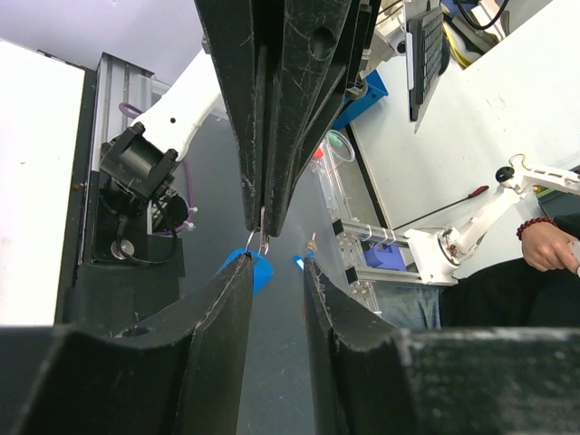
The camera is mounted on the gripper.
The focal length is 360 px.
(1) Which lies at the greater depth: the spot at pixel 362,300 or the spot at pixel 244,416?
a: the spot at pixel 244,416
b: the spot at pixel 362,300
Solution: b
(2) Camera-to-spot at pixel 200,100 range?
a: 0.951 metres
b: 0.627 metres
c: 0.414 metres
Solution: c
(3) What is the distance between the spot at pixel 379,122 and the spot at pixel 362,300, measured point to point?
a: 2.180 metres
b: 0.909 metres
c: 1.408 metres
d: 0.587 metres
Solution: a
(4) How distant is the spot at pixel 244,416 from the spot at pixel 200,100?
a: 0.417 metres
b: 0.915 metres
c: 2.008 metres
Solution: a
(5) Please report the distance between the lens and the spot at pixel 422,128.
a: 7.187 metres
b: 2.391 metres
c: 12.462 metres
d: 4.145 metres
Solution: b
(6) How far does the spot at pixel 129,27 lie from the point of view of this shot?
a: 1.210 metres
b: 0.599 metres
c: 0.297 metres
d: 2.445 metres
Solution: b
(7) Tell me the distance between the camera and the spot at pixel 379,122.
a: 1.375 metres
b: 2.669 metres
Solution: b
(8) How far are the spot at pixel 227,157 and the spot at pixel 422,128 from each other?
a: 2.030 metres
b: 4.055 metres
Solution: a
